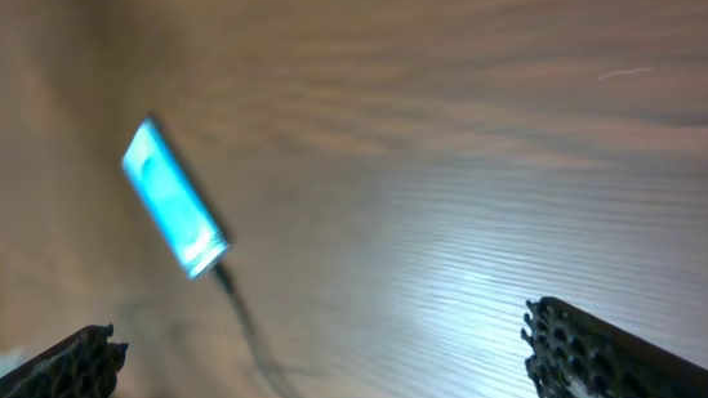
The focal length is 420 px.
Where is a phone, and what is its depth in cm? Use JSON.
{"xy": [152, 165], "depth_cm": 39.1}
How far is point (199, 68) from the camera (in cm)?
33.8
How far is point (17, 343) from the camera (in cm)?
82.8
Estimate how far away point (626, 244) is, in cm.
19.6
